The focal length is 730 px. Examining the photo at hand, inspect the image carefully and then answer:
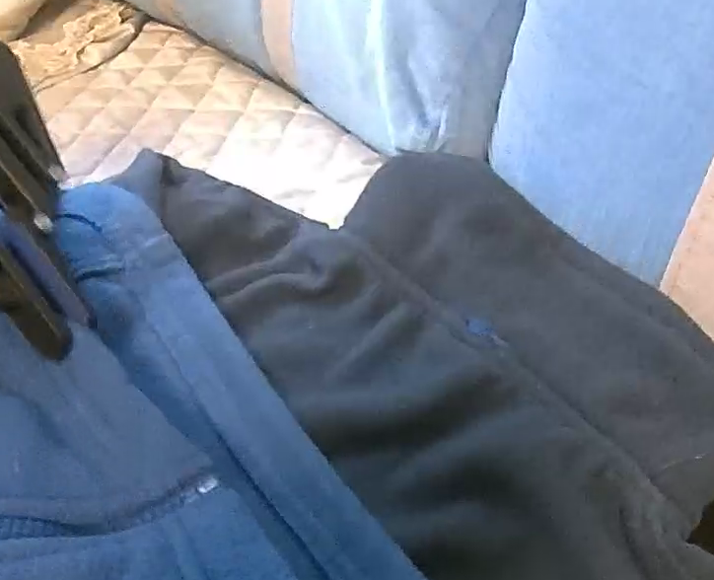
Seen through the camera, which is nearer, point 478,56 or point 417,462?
point 417,462

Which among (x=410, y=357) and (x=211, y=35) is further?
(x=211, y=35)

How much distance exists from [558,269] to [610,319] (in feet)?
0.106

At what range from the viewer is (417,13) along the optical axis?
42.8 cm

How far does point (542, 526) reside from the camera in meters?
0.231

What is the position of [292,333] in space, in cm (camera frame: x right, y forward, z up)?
(-2.8, 31.5, -1.9)

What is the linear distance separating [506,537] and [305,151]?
0.358 m

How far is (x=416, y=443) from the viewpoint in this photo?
0.906 feet

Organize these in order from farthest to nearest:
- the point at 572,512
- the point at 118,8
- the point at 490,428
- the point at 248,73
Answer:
the point at 118,8
the point at 248,73
the point at 490,428
the point at 572,512

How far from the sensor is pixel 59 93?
2.155 feet

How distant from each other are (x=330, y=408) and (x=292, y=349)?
3.5cm

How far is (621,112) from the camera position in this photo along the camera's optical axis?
32.8 centimetres

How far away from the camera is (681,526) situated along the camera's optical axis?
0.705 ft

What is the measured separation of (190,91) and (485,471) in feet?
1.589

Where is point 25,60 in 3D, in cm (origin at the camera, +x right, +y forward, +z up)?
(-33.7, 69.3, 25.7)

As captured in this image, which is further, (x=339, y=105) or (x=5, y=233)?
(x=339, y=105)

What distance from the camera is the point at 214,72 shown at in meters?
0.649

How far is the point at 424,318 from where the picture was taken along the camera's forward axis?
1.017ft

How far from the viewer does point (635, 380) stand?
270mm

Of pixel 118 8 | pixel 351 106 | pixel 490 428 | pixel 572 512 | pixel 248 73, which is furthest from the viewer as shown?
pixel 118 8

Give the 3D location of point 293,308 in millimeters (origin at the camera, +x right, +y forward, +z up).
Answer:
(-28, 322, -8)

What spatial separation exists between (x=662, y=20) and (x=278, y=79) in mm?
352

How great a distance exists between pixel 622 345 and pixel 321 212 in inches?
8.99
